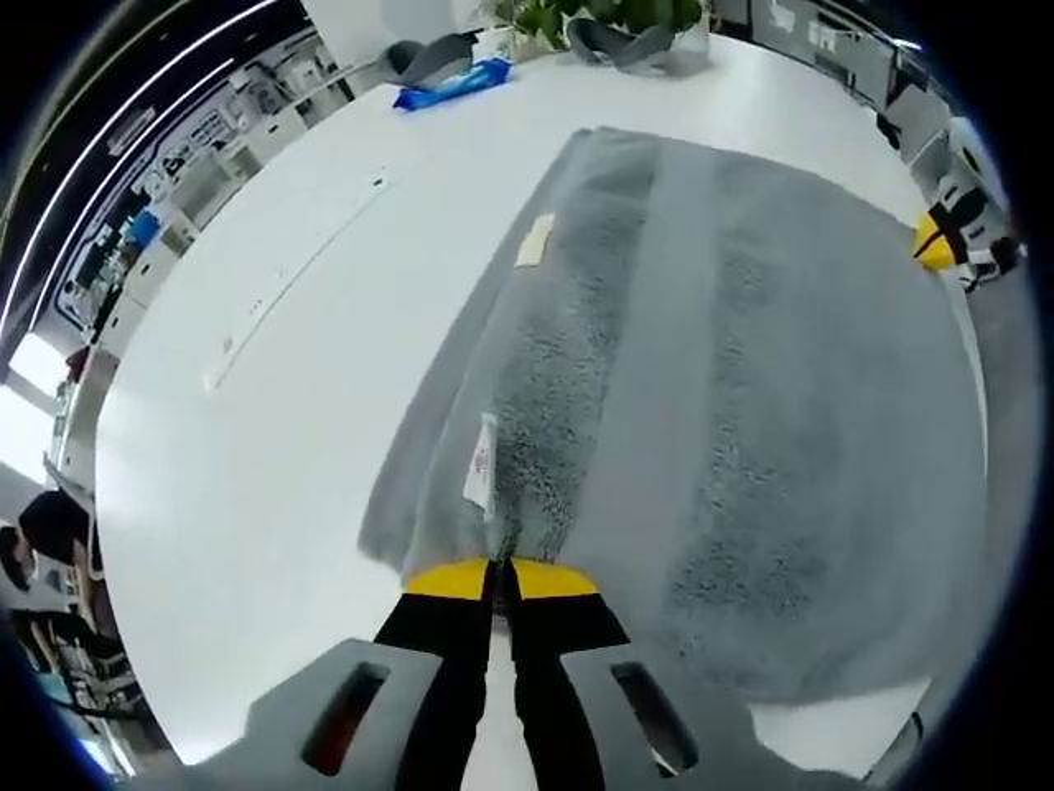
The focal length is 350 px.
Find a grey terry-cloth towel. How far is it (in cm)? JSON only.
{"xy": [722, 379], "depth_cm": 12.0}
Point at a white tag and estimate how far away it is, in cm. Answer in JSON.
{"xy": [478, 490], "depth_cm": 12.4}
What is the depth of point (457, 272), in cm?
18.6
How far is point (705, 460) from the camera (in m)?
0.110
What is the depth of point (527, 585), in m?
0.085
